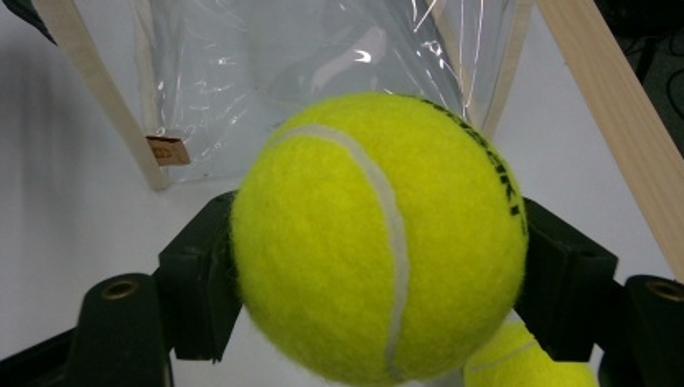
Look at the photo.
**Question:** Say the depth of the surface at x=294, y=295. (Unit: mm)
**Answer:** 63mm

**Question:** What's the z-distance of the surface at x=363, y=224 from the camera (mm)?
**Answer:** 59mm

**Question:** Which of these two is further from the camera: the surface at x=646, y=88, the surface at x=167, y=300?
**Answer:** The surface at x=646, y=88

